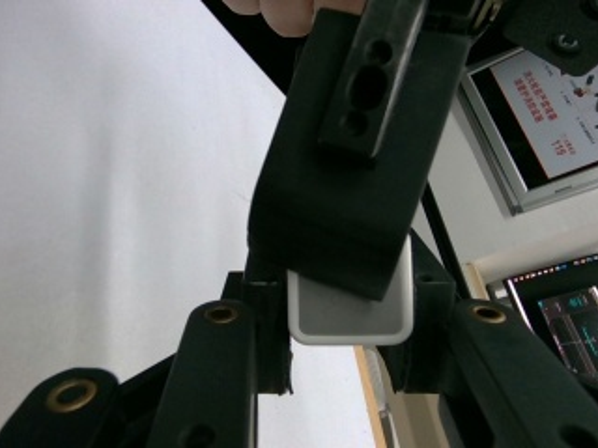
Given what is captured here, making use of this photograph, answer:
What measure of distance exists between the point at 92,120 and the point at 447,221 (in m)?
1.356

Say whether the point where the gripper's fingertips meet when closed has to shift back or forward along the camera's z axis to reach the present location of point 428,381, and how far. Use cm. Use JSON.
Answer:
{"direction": "back", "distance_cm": 3.2}

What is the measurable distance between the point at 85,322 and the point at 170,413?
148mm

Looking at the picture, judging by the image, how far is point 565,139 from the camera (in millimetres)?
1314

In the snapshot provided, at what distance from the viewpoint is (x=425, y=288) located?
0.244 ft

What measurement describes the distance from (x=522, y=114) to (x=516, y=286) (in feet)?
2.247

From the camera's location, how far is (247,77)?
0.460 meters

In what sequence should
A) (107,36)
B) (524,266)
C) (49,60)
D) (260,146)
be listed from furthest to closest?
(524,266), (260,146), (107,36), (49,60)

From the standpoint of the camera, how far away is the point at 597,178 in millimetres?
1241

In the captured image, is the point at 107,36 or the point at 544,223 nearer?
the point at 107,36

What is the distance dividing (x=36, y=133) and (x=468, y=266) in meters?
1.382

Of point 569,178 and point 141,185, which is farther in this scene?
point 569,178

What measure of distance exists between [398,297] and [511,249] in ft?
4.714

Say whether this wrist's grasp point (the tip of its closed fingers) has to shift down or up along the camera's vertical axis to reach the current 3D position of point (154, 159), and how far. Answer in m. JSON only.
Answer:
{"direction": "up", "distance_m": 0.050}

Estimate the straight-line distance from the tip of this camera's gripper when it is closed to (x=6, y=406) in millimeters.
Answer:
124

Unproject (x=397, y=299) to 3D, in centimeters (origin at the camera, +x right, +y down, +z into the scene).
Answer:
(1.7, 1.3, 7.2)

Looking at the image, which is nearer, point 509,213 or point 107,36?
point 107,36

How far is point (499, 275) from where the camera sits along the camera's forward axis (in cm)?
162.1

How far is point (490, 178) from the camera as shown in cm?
140.5

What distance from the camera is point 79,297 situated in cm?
17.7

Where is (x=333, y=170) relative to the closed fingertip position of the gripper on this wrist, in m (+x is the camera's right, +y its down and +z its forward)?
(-0.003, -0.016, -0.054)

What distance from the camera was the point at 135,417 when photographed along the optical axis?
6.3cm

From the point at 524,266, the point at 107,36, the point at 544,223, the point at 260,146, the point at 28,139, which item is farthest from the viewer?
the point at 524,266

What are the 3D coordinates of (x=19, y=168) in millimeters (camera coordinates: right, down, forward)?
(-122, -24, 174)

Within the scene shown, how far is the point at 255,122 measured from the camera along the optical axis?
0.435 metres

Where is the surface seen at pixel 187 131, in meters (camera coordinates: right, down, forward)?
(-0.084, -0.070, 0.307)

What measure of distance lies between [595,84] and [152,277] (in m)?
1.586
